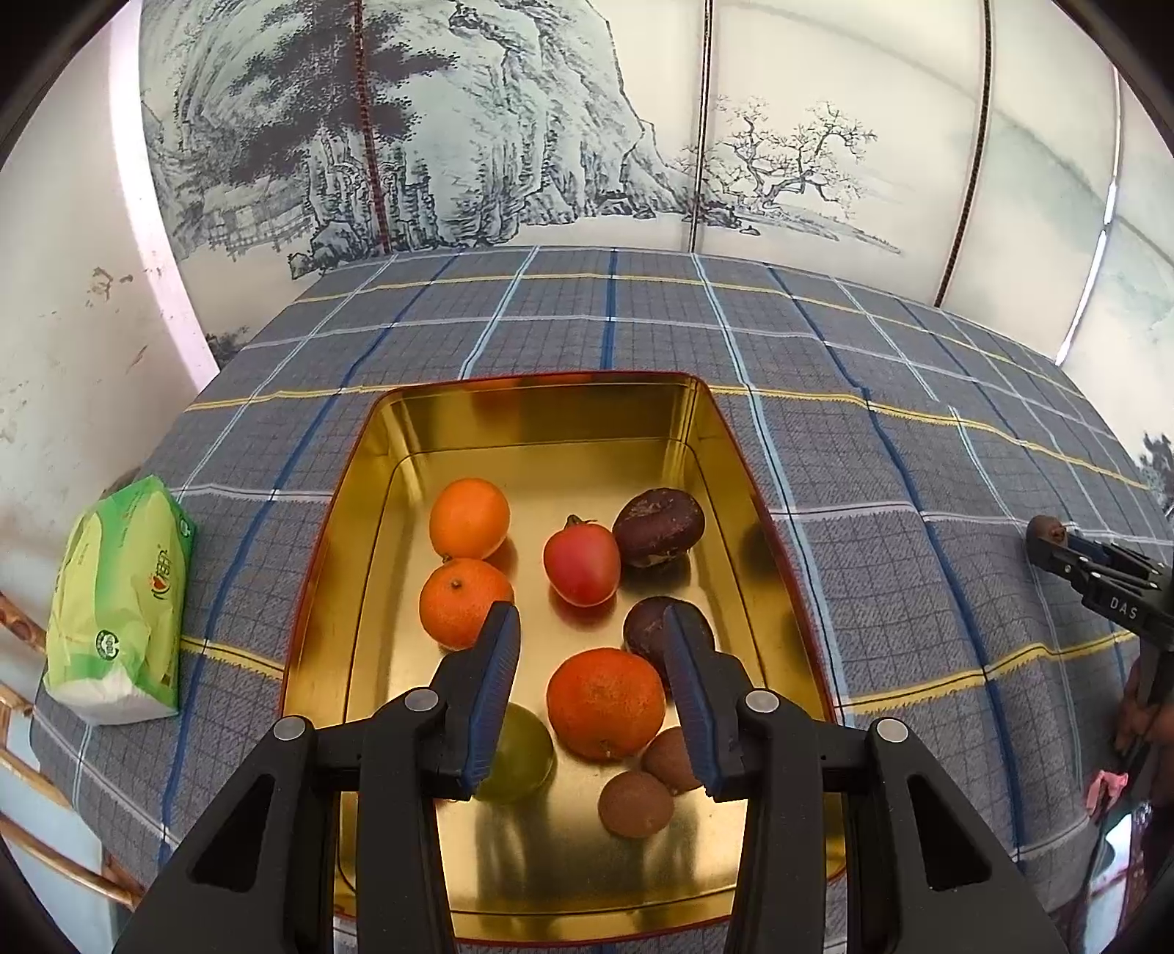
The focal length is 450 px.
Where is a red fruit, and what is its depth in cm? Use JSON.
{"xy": [582, 563], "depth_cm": 17.9}
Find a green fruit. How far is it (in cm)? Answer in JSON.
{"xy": [525, 749], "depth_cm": 12.7}
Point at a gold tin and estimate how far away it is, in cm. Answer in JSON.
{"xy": [367, 588], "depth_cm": 19.5}
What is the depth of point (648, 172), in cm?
54.2
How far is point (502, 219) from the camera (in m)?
0.591
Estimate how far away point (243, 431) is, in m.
0.282
